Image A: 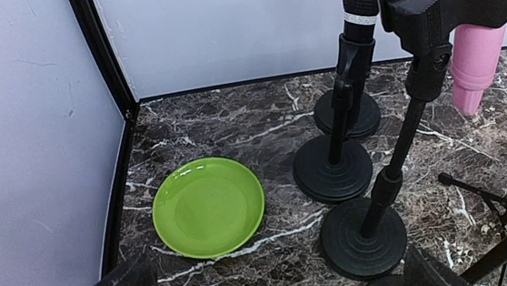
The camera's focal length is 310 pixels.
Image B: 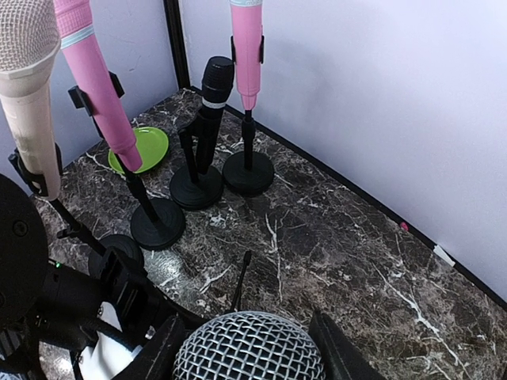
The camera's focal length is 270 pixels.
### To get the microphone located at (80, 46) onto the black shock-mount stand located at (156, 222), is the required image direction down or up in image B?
down

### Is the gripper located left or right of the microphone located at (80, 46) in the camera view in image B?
right

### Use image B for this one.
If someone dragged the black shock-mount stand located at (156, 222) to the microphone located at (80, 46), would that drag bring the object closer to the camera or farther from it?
closer

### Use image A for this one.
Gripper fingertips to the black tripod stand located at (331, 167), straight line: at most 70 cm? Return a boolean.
true

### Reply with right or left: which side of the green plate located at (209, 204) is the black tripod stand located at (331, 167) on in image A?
right

